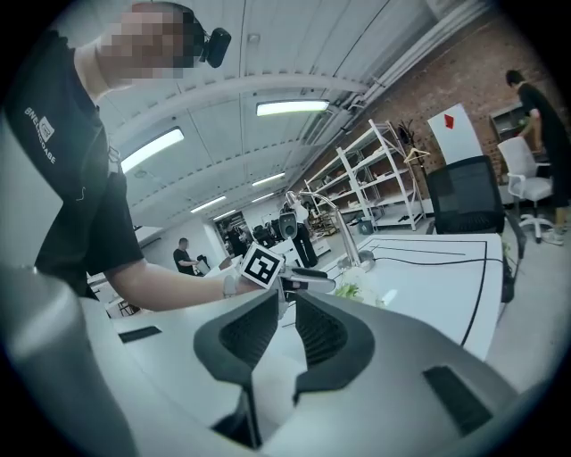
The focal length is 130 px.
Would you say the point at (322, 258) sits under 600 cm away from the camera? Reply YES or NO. YES
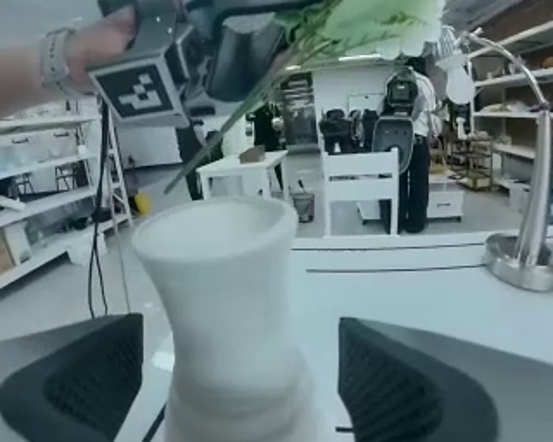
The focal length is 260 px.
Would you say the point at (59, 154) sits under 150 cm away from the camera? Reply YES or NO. NO
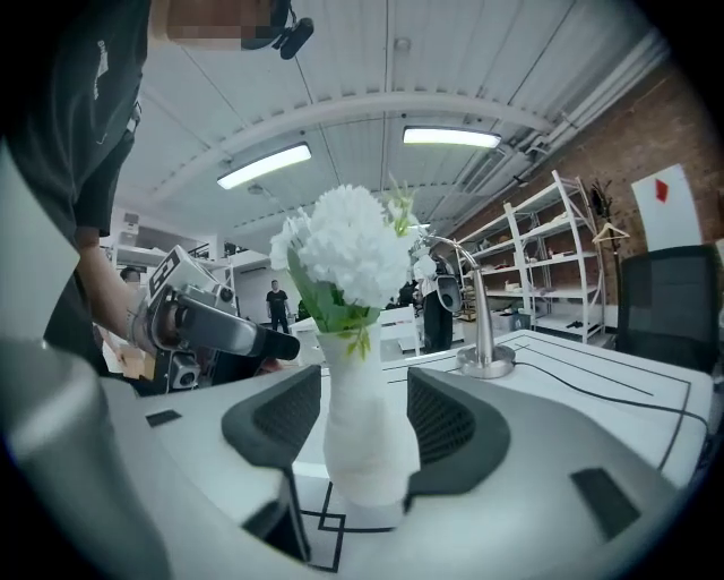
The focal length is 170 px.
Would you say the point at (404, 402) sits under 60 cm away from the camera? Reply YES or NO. YES
